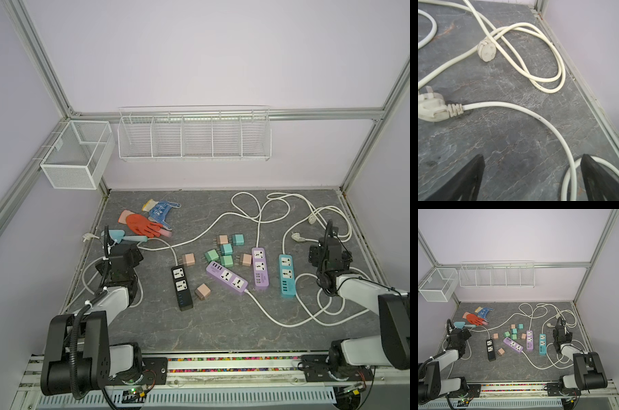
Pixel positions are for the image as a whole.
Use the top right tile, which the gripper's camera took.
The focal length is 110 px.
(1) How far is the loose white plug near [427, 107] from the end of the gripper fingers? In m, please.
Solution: 0.136m
